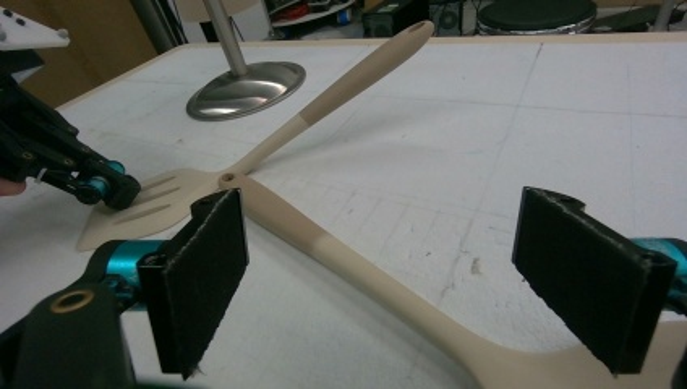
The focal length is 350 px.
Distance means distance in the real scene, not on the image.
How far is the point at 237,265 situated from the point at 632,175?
227mm

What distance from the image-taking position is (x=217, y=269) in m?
0.079

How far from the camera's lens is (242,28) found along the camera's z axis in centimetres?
231.7

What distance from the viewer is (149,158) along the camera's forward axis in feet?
1.124

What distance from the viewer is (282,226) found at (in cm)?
20.9

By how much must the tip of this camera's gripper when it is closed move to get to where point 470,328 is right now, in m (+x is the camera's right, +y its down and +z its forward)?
(0.048, 0.054, 0.045)

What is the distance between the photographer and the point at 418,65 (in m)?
0.374

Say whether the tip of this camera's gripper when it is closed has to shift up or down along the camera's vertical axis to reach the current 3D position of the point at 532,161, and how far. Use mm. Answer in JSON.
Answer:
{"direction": "up", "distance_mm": 28}

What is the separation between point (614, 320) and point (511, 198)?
15.0 centimetres

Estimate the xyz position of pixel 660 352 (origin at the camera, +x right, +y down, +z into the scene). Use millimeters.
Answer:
(107, 54, 119)

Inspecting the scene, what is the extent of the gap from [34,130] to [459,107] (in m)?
0.319

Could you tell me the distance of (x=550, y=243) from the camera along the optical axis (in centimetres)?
8.6

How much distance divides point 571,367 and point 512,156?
141 millimetres

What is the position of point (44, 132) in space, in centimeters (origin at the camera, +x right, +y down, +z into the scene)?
(-21.2, -4.4, 24.8)

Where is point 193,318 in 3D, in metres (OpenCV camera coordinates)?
(-0.029, 0.024, 0.068)

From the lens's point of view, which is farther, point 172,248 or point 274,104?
point 274,104

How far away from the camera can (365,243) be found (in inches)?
8.10

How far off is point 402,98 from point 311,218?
161mm

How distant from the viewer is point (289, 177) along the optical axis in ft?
0.887

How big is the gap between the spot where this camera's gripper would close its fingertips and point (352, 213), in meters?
0.115

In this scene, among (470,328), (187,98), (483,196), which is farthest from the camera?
(187,98)

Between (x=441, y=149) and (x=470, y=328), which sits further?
(x=441, y=149)

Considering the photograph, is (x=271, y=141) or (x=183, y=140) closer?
(x=271, y=141)

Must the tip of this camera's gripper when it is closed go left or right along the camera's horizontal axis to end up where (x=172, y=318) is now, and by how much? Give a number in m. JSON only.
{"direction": "left", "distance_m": 0.039}

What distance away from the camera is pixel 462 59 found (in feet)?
1.191

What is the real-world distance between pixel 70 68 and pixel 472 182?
2020 millimetres

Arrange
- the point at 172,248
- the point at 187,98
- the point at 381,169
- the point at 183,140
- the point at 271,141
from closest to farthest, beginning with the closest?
the point at 172,248
the point at 381,169
the point at 271,141
the point at 183,140
the point at 187,98
